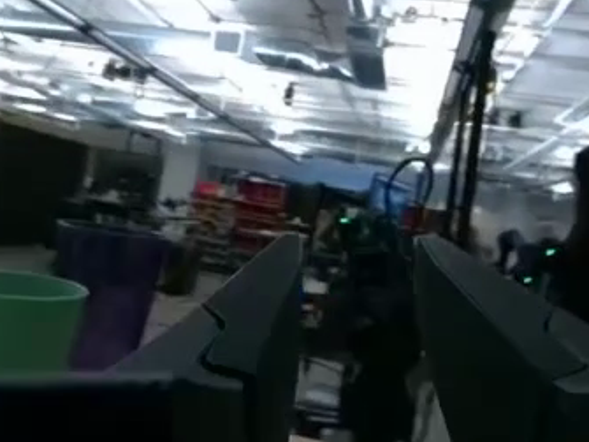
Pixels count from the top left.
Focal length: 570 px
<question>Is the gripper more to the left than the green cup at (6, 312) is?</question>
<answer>no</answer>
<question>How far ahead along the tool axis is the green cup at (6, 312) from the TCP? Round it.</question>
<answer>0.18 metres</answer>
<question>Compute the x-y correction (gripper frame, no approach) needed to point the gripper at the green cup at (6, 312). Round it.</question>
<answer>0.19 metres left; 0.13 metres down</answer>
